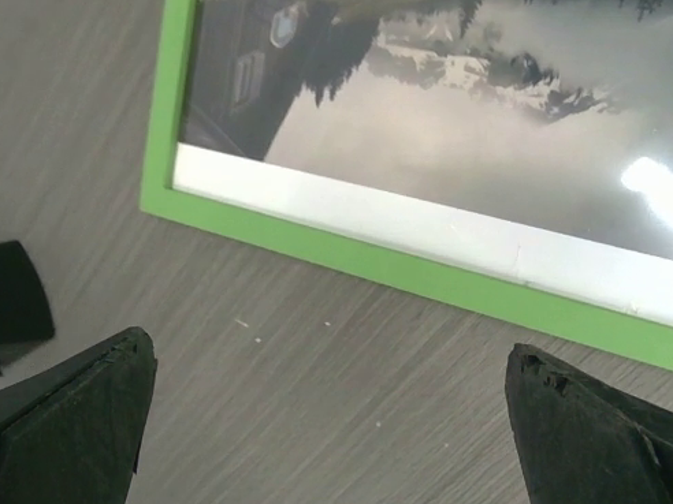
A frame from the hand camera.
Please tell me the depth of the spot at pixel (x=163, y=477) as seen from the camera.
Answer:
Approximately 45.4 centimeters
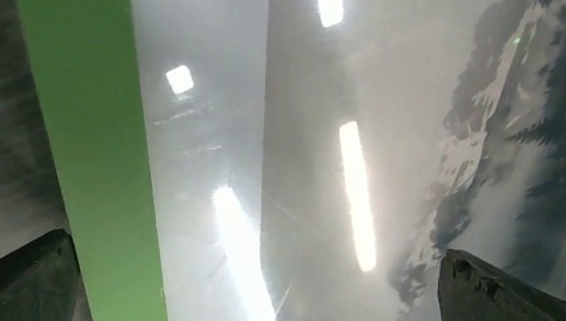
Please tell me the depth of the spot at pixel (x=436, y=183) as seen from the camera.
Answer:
Approximately 20.7 centimeters
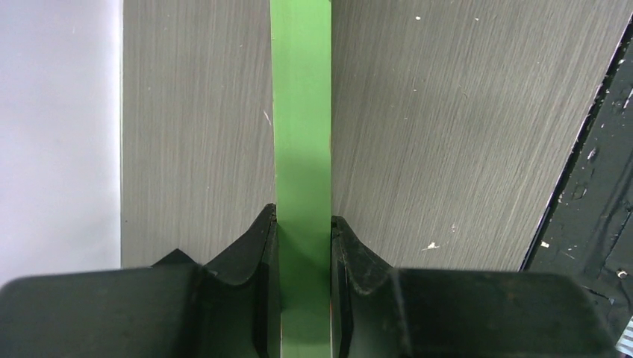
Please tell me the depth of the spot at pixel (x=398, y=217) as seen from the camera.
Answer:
Approximately 42.9 centimeters
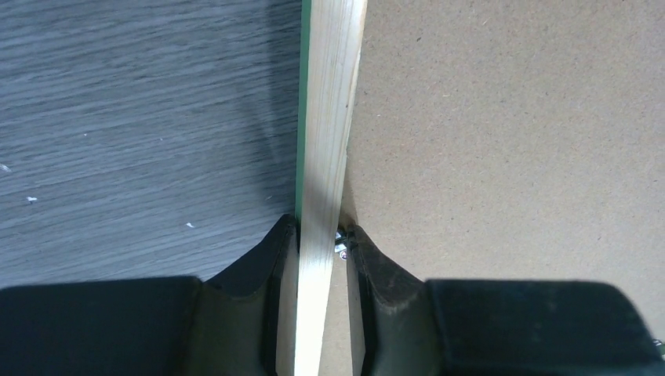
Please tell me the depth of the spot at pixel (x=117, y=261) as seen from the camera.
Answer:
Approximately 15.2 centimeters
